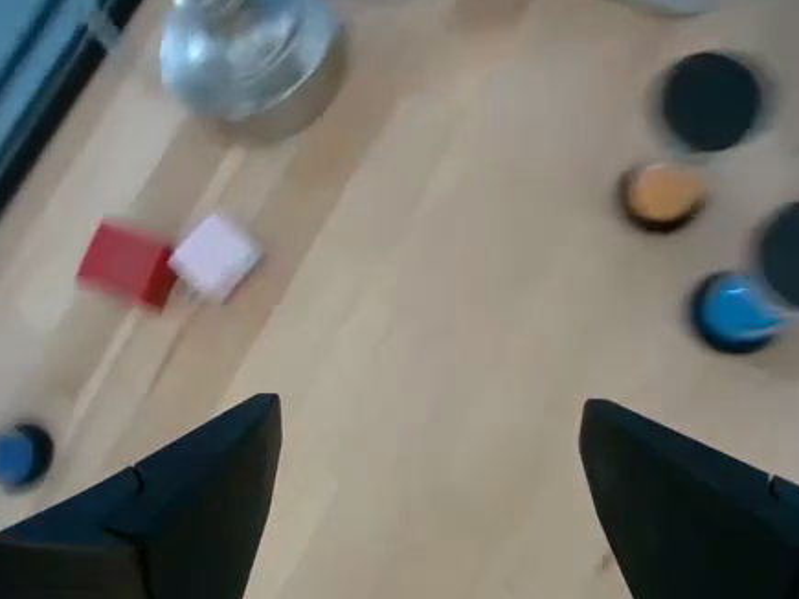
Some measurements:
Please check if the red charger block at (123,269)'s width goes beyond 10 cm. no
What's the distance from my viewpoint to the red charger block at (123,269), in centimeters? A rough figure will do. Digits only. 39
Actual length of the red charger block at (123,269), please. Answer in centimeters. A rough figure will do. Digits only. 6
